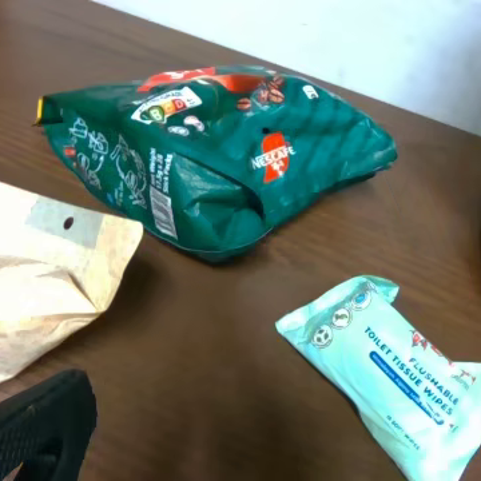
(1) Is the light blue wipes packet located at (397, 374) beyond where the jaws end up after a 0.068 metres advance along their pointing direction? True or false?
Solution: True
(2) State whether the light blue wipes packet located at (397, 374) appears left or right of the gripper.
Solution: Right.
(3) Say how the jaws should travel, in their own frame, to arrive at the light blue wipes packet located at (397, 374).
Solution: 0.051 metres right, 0.090 metres down, 0.102 metres forward.
